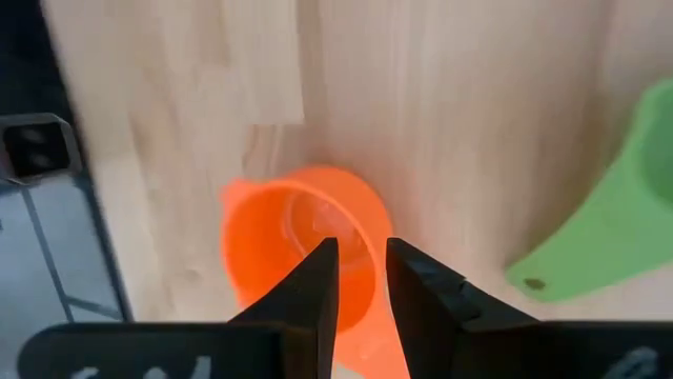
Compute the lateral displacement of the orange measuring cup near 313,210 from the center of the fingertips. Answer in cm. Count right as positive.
-2.3
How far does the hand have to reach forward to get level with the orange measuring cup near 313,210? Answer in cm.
9.1
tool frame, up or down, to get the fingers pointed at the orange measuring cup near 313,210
down
